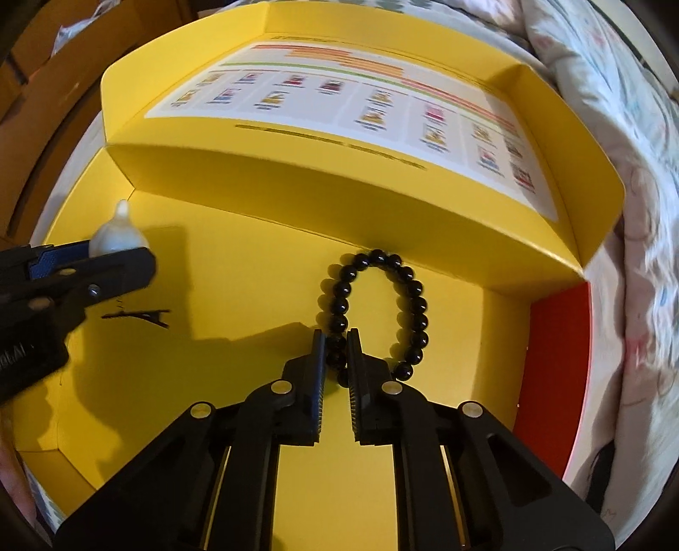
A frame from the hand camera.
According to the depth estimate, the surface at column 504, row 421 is 4.6 inches from the camera.
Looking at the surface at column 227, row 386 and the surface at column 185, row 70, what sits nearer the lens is the surface at column 227, row 386.
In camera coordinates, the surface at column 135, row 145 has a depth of 4.5 inches.
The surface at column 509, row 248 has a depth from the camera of 4.3 inches.
